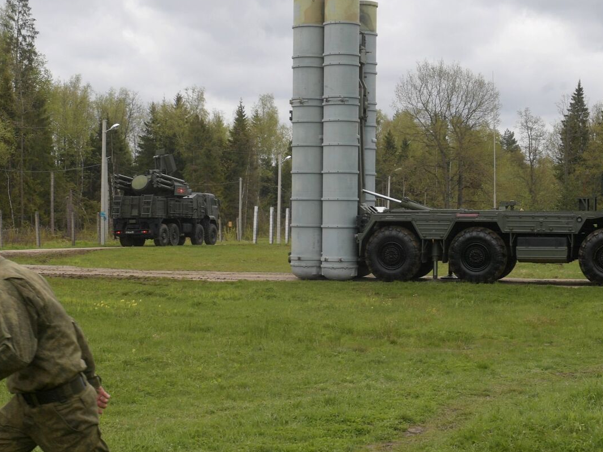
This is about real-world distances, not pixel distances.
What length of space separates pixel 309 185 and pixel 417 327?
884 centimetres

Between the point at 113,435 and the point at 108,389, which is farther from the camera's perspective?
the point at 108,389

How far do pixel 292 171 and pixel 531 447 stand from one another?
1812 cm

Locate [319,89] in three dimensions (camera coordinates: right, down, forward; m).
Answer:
(0.47, -3.54, 25.54)

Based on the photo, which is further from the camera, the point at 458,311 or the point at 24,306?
the point at 458,311

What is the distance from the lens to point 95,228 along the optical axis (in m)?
76.2

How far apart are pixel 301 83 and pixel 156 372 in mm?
13550

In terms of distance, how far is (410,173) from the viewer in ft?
249

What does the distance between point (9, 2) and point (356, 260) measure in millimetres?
56463

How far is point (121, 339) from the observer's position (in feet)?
51.7

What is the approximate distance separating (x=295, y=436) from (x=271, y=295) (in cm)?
1200

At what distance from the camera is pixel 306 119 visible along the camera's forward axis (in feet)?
84.0

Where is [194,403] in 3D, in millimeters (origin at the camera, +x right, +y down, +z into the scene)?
(-1259, 2100, 11702)

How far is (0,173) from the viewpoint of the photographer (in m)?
66.5

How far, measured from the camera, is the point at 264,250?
4201 centimetres

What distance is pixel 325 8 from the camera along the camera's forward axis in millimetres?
25375

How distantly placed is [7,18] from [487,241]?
194 feet

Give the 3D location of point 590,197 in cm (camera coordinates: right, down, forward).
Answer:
(704, -69, 2379)

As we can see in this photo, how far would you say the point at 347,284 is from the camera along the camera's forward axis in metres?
23.7

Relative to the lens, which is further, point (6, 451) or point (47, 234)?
point (47, 234)

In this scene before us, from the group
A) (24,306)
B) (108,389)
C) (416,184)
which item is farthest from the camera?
(416,184)

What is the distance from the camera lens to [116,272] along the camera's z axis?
2648 cm

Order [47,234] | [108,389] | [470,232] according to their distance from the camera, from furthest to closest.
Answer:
[47,234]
[470,232]
[108,389]
